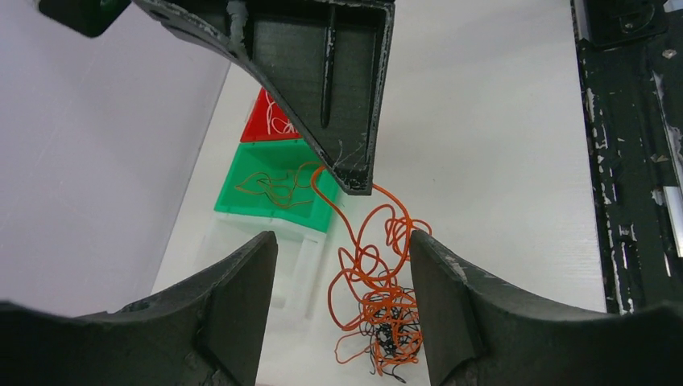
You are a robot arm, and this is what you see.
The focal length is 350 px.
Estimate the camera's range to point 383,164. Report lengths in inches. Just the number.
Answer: 20.0
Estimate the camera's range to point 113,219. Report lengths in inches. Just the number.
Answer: 24.9
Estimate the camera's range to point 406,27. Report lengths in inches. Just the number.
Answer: 23.7
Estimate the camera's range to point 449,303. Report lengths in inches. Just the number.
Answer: 3.5
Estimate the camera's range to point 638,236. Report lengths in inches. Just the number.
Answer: 13.0
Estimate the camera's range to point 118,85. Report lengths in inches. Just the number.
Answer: 25.8
